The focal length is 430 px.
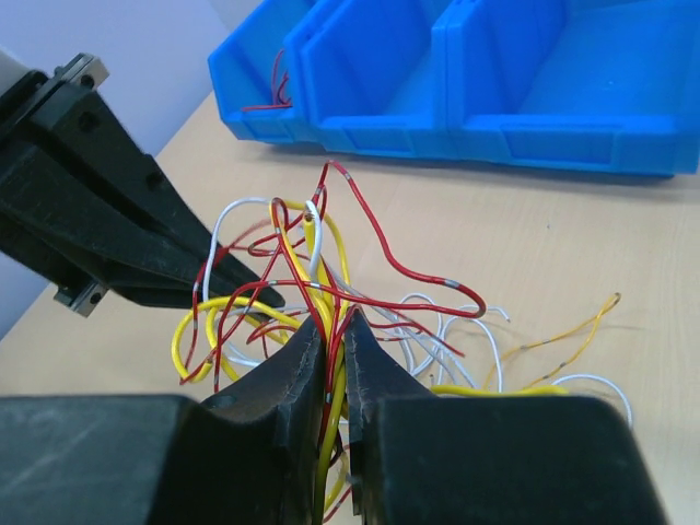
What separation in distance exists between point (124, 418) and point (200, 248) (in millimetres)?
165

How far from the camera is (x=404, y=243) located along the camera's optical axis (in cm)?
34.8

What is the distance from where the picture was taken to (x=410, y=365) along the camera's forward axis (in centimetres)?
28.2

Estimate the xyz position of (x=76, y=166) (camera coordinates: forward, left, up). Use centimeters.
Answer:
(16.2, 10.4, 3.7)

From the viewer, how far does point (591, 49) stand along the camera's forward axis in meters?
0.373

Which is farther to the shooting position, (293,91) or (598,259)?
(293,91)

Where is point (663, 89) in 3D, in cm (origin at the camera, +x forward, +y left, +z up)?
(31.4, -22.9, 13.0)

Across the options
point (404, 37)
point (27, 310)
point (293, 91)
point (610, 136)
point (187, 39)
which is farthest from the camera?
point (187, 39)

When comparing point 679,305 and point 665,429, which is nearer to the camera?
point 665,429

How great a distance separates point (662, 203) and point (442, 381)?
17.6 cm

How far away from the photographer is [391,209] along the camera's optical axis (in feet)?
1.241

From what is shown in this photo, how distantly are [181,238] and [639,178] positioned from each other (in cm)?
28.6

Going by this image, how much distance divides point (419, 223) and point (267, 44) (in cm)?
31.7

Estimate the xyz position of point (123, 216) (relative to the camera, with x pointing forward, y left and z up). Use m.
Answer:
(0.171, 0.091, 0.020)

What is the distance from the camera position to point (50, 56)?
0.619 m

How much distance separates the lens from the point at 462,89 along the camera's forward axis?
299mm

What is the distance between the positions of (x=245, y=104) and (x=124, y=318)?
0.914 ft

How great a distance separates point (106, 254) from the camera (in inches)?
6.59

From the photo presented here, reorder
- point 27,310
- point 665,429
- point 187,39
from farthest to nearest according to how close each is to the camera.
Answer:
point 187,39
point 27,310
point 665,429

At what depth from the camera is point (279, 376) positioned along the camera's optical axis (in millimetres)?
89

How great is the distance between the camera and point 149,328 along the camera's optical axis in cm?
43.8

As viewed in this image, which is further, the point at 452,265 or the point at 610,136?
the point at 452,265

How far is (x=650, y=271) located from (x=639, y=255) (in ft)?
0.042
